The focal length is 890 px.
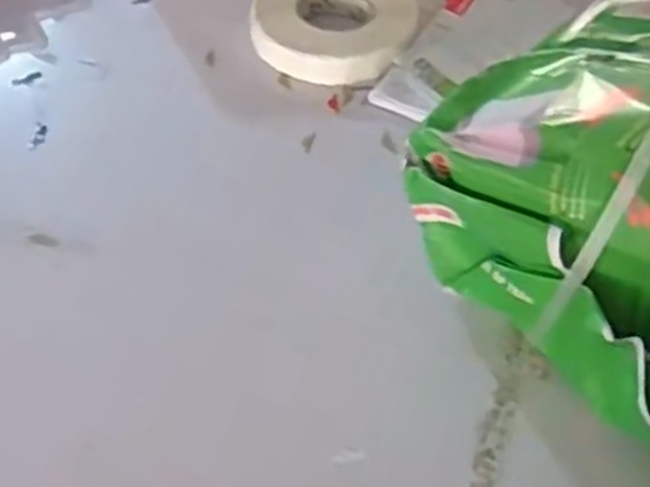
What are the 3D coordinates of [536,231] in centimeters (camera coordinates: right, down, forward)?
(14.5, -0.8, 60.8)

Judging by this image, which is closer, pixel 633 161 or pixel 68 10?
pixel 633 161

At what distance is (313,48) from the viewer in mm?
940

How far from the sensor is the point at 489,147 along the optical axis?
0.622 meters

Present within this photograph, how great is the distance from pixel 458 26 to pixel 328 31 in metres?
0.138

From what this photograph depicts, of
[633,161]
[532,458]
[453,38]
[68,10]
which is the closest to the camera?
[633,161]

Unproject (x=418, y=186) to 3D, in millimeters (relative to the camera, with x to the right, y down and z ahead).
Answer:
(69, -42, 654)

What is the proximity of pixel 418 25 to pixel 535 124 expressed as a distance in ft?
1.182

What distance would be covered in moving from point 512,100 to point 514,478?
27.3 cm

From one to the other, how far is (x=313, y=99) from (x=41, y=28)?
335mm

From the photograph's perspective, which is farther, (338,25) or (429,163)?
(338,25)

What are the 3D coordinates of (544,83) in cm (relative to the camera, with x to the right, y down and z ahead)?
(16.5, -12.1, 66.2)

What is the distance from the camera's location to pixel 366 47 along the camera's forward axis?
3.056ft

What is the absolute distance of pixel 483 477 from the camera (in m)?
0.642

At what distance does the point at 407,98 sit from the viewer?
2.899 feet

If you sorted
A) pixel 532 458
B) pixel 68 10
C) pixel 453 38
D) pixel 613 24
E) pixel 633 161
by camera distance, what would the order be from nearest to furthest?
pixel 633 161, pixel 532 458, pixel 613 24, pixel 453 38, pixel 68 10

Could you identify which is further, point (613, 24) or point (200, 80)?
point (200, 80)

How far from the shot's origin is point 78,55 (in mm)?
972

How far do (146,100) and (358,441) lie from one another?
430 millimetres

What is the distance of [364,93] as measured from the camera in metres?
0.904

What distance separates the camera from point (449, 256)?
2.223 ft

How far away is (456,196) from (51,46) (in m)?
0.554

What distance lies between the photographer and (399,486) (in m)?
0.646
